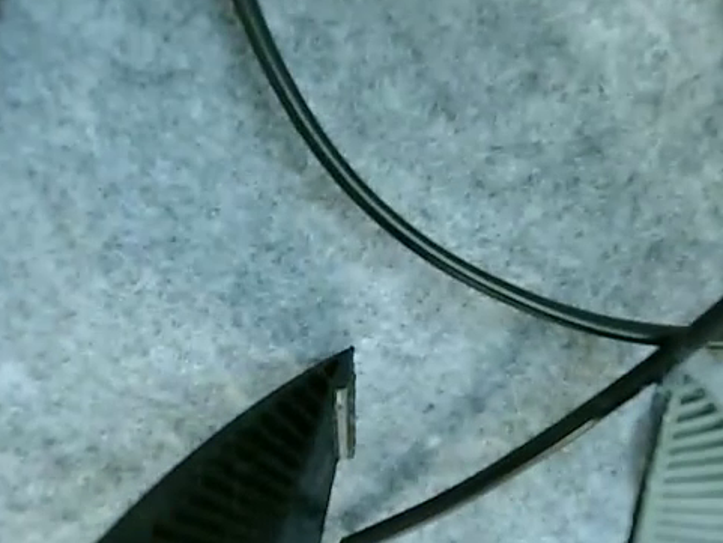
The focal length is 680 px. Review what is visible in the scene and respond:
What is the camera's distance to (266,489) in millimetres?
95

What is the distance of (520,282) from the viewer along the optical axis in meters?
0.122

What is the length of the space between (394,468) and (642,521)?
0.059 meters

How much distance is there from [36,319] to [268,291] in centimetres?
4.0

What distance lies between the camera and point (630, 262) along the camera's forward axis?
0.122 metres

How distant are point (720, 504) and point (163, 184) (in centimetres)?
9.5

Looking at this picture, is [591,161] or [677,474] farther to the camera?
[591,161]

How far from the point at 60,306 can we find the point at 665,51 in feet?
0.364

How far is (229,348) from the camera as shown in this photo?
0.124 m

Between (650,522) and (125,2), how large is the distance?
104 millimetres

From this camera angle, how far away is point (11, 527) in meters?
0.133

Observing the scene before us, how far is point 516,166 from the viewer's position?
0.380 feet

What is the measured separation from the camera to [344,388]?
0.370 ft

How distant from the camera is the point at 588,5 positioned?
4.27 inches

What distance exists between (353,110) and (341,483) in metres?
0.071

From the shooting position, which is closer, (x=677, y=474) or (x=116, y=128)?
(x=677, y=474)

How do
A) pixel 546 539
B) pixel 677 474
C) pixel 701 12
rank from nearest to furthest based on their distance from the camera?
pixel 677 474
pixel 701 12
pixel 546 539

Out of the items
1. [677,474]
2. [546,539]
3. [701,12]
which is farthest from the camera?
[546,539]

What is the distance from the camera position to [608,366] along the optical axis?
128 mm

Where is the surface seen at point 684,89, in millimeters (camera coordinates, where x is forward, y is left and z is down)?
(113, -54, -31)

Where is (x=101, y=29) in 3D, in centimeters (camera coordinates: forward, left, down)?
(10.7, 4.0, -3.7)

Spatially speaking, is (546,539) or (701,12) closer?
(701,12)

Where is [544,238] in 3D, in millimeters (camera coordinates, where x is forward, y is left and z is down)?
(120, -33, -6)
